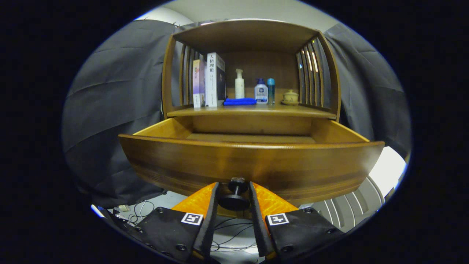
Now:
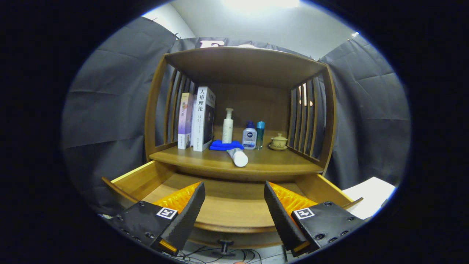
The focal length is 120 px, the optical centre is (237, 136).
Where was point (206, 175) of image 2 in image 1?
[223, 131]
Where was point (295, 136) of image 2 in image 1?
[306, 92]
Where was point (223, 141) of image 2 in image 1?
[236, 97]
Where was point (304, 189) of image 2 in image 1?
[319, 139]
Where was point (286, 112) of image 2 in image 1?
[294, 73]
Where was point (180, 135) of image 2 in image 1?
[195, 94]
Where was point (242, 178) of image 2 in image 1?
[257, 130]
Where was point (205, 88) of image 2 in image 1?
[213, 54]
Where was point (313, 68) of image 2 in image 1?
[308, 32]
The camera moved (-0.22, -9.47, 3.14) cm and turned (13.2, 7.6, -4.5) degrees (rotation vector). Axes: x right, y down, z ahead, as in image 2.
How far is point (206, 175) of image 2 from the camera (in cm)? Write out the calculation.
Same point in image 1: (223, 131)
Lens distortion: too large to triangulate
Depth ~ 43.2 cm
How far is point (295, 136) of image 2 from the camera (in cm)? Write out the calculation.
Same point in image 1: (306, 92)
Lens distortion: too large to triangulate
Depth ~ 51.9 cm
